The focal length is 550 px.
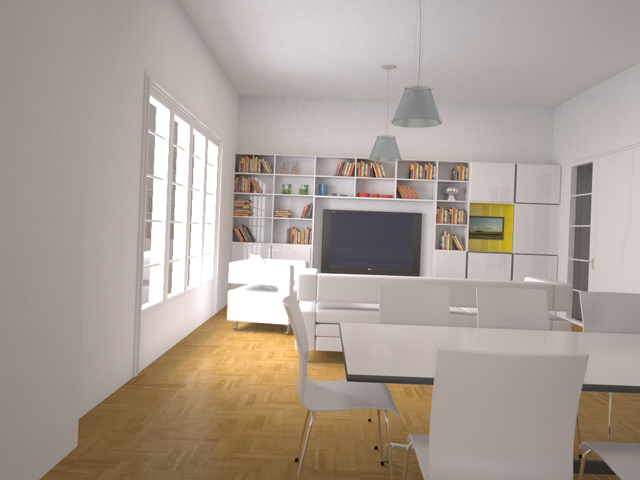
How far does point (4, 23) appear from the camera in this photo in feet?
7.52

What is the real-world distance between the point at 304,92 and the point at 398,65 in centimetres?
208

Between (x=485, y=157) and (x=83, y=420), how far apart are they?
7.72 m

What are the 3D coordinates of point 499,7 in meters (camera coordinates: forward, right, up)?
(5.37, 1.74, 2.15)

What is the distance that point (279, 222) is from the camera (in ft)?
30.8

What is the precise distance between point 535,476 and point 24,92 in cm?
254

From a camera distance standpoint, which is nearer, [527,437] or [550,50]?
[527,437]

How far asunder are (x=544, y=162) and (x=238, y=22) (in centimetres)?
591

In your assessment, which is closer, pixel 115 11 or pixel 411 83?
pixel 115 11

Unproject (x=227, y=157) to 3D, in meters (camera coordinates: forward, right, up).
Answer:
(8.48, -1.42, 1.08)

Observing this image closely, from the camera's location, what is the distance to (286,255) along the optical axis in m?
9.10

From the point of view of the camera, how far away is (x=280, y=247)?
910 cm

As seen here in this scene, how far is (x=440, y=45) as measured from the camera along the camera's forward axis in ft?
21.4

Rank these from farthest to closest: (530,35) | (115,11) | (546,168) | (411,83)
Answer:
(546,168)
(411,83)
(530,35)
(115,11)

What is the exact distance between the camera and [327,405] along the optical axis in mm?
2602

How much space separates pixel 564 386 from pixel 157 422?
2668 mm

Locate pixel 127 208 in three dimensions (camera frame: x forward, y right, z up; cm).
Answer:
(430, -149, 15)

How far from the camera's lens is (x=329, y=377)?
482 cm

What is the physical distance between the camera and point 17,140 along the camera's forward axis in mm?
2417

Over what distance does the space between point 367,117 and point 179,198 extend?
4481 millimetres

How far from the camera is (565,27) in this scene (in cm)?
582

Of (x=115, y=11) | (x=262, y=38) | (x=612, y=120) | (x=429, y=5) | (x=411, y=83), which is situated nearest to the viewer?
(x=115, y=11)

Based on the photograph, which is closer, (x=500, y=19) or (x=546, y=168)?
(x=500, y=19)
